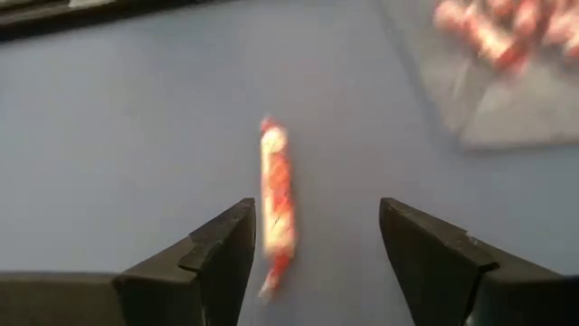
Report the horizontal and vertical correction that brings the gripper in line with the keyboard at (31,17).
10.7 inches left / 3.8 inches up
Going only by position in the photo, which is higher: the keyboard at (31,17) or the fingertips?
the keyboard at (31,17)
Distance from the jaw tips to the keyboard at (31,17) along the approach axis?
8.9 inches
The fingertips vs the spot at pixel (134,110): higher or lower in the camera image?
lower
